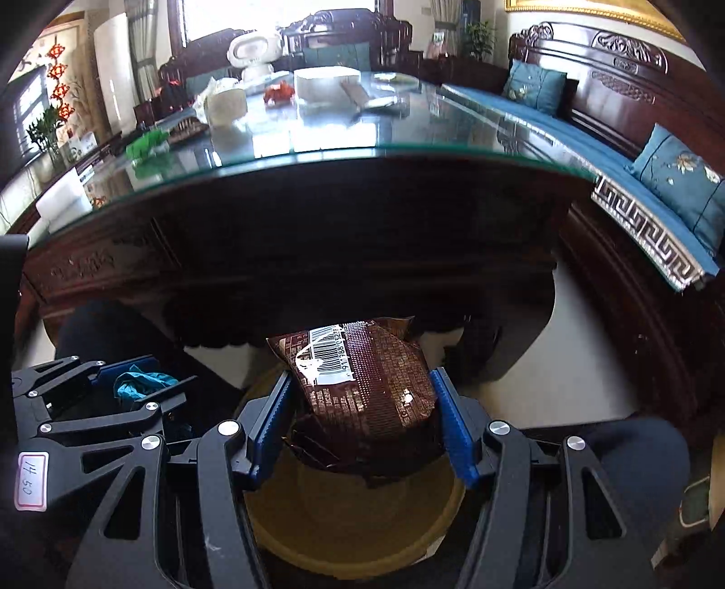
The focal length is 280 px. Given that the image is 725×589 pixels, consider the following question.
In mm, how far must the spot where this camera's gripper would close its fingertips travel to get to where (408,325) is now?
34

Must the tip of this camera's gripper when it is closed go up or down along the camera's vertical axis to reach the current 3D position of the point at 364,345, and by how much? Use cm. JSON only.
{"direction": "up", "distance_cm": 1.9}

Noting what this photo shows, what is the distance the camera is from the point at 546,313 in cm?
36.5

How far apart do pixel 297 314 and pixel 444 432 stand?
0.892 ft

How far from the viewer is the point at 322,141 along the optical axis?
0.203 m

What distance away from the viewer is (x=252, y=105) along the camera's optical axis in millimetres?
415

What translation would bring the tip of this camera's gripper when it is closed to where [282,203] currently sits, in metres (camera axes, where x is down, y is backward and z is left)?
(-0.128, -0.106, 0.072)

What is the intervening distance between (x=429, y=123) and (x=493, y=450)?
302mm

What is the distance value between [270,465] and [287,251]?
0.245m

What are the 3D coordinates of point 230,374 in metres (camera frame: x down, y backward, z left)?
(0.177, -0.625, 0.325)

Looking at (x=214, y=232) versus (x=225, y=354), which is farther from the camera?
(x=225, y=354)

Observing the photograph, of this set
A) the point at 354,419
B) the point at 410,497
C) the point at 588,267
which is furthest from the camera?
the point at 588,267

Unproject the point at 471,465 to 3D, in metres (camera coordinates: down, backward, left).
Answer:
(0.045, -0.064, -0.031)

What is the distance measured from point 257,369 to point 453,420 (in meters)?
0.631

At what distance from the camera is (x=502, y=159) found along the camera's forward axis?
0.199 meters

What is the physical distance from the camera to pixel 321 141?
204mm

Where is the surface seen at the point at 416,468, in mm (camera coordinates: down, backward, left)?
(70, -102, -24)

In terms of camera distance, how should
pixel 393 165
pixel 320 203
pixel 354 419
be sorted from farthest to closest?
pixel 320 203 → pixel 393 165 → pixel 354 419

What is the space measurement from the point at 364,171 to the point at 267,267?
15.2 cm

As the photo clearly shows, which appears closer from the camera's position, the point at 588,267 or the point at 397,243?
the point at 397,243

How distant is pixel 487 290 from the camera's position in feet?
1.097

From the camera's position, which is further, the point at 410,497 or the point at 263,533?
the point at 410,497

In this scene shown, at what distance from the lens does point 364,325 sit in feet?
0.413

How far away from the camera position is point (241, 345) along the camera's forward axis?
1.189ft

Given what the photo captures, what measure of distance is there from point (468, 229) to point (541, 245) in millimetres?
123

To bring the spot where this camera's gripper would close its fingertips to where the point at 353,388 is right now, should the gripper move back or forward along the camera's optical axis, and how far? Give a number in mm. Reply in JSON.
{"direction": "back", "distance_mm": 29}

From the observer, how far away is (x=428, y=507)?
287 mm
